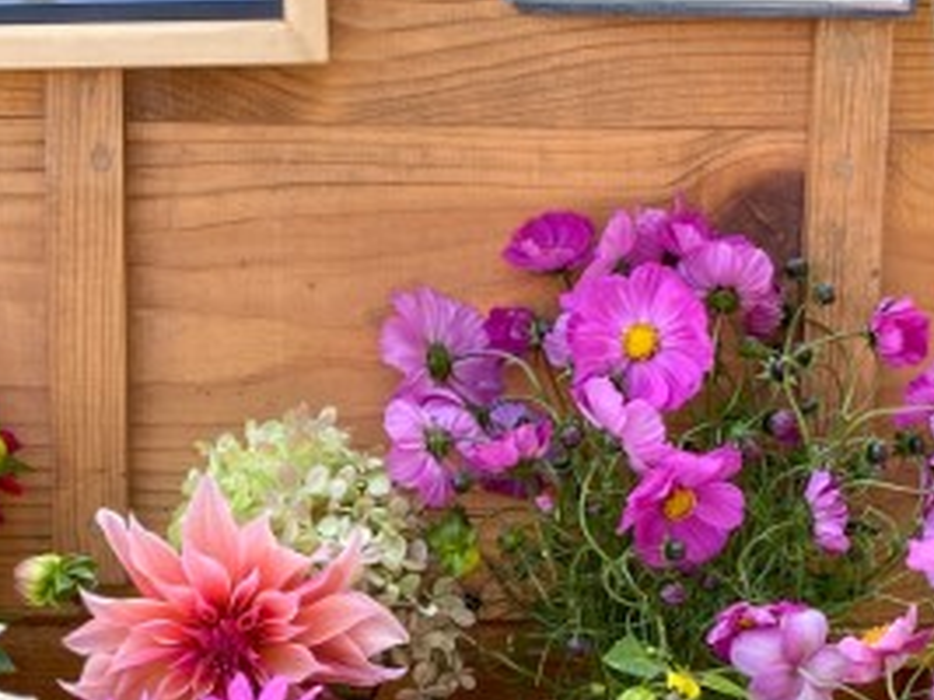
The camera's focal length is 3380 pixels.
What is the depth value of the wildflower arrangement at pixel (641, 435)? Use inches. 42.9 in
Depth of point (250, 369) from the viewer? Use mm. 1198 mm
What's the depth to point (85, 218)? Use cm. 117.5 cm
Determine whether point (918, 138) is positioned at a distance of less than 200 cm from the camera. Yes
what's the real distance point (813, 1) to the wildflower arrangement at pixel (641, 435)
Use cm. 17.8 cm
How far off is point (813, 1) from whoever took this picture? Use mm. 1154 mm
